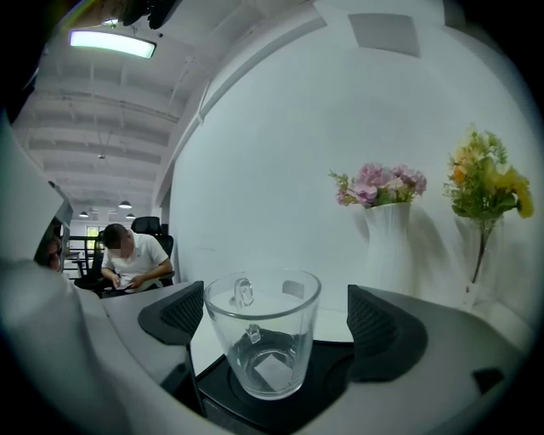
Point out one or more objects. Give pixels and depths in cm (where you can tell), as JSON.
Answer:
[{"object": "cup", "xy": [262, 339]}, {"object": "vase", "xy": [389, 246], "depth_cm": 14.4}]

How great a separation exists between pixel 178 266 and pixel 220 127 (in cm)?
133.2

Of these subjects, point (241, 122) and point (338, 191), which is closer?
point (338, 191)

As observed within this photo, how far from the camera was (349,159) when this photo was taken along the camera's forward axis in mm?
264

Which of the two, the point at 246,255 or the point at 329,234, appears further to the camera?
the point at 246,255

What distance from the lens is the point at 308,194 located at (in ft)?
1.073

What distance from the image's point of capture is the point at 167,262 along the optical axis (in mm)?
797

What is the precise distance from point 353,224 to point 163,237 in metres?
1.469

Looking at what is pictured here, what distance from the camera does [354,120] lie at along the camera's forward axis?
25.1cm

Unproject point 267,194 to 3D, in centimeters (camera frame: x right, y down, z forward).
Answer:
(-1.6, -7.8, 41.6)

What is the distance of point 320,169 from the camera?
31.1cm

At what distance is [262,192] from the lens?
43.0 cm

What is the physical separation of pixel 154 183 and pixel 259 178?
5.013m

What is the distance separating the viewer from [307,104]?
1.103 feet

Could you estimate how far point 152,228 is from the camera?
95.7cm

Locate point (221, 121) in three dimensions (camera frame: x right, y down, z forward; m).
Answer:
(-0.339, -0.646, 0.704)

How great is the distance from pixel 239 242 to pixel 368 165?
0.465 m
